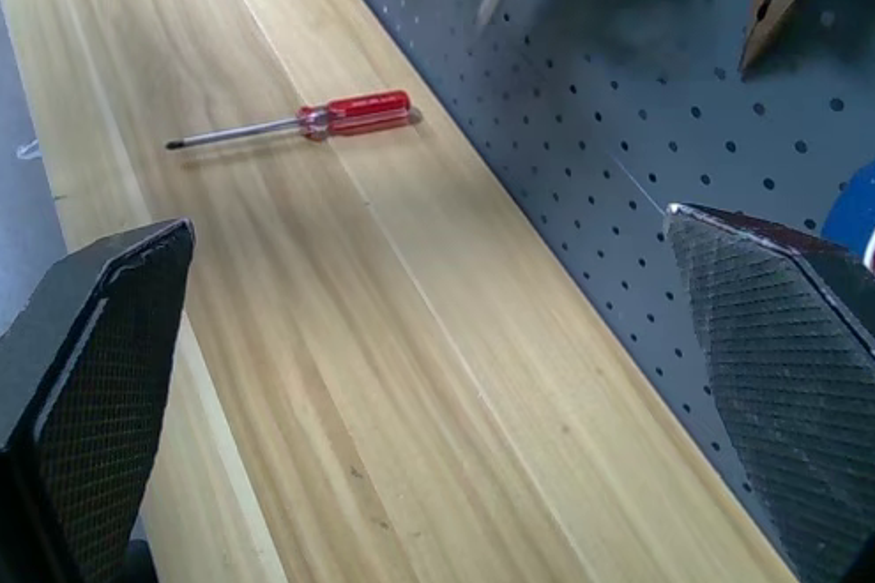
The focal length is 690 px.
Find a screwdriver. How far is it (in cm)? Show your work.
Location: (352, 115)
Opposite edges: (166, 147), (411, 106)
Span in pixels = √((411 − 166)² + (147 − 106)²) = 248 px
Real span ≈ 18.6 cm
Depth = focal length × real span ÷ span in pixels = 690 × 18.6 ÷ 248 = 51.8 cm
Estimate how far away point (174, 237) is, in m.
0.10
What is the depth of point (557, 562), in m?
0.34
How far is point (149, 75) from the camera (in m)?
0.53
